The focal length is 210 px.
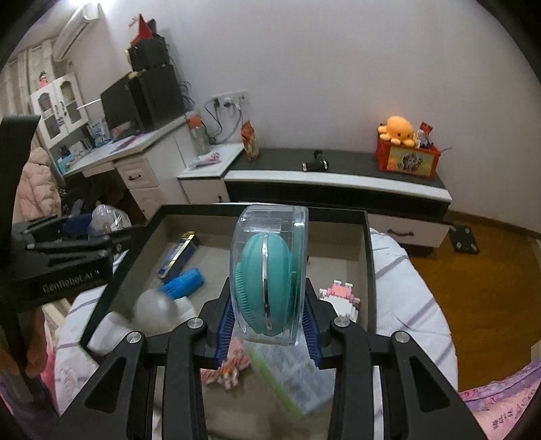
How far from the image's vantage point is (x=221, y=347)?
73mm

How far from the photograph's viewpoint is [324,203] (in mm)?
970

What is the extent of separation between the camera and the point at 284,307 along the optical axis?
87 mm

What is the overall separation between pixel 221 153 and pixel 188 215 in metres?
1.028

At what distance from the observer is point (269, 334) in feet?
0.310

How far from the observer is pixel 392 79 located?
0.701 meters

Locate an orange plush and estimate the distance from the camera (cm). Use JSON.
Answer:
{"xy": [397, 130], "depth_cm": 73.9}

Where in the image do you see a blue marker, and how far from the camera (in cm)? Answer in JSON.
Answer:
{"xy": [184, 283], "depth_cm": 22.4}

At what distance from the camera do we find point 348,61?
718 mm

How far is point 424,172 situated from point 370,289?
103.3 centimetres

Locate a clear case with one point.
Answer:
(271,271)

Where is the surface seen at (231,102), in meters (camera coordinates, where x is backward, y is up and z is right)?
(-1.057, 0.766, -0.205)

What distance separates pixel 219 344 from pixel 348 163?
108.1 cm

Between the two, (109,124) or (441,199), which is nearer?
(441,199)

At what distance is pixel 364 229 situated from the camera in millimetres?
205

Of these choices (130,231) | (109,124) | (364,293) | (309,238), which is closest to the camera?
(130,231)

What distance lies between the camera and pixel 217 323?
0.078m

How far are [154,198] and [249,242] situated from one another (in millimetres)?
1172

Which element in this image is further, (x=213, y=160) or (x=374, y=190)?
(x=213, y=160)

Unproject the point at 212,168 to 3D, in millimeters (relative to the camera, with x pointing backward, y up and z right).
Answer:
(-1076, 346, -291)

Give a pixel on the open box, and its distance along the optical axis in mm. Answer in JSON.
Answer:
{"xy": [370, 271], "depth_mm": 163}
